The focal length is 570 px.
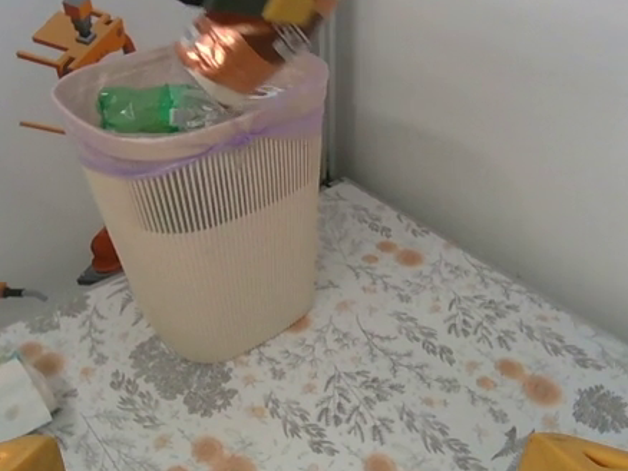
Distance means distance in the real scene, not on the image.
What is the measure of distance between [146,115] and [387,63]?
0.431 m

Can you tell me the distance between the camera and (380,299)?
29.18 inches

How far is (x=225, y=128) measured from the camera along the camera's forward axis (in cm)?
48.3

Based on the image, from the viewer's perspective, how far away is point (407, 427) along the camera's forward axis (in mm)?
580

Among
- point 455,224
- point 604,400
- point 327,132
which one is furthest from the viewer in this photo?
point 327,132

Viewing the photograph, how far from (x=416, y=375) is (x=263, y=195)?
0.888 feet

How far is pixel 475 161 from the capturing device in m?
0.816

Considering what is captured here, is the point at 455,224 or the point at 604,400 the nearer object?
the point at 604,400

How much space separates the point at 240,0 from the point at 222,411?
0.427 meters

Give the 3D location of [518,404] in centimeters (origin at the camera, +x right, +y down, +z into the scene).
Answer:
(21.7, 18.0, 60.2)

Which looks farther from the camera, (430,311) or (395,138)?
(395,138)

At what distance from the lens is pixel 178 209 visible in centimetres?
51.1

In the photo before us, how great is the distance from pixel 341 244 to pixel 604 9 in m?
0.432

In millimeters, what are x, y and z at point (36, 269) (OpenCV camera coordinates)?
(-401, 50, 794)

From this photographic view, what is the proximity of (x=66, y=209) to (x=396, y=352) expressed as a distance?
493 mm

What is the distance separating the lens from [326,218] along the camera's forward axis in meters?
0.900

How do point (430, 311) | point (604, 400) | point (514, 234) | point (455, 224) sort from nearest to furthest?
point (604, 400) → point (430, 311) → point (514, 234) → point (455, 224)

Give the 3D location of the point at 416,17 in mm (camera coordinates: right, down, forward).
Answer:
(144, -306, 812)

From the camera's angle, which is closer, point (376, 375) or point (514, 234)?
point (376, 375)

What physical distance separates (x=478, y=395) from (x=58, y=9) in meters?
0.657

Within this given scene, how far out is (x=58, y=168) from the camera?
748 mm

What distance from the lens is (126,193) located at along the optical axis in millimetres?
514

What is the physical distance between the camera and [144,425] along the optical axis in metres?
0.588
